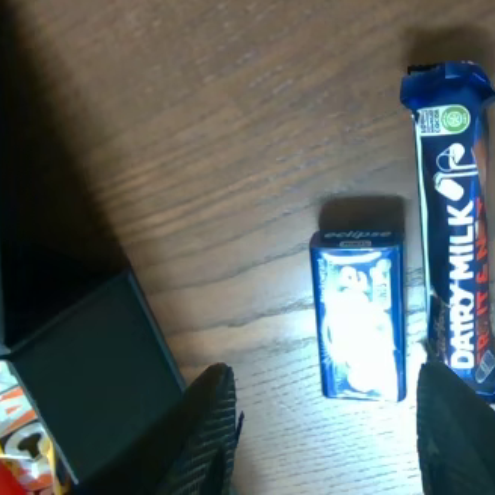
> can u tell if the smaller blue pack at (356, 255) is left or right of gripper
right
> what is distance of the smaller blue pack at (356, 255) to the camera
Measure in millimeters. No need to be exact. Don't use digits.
two hundred millimetres
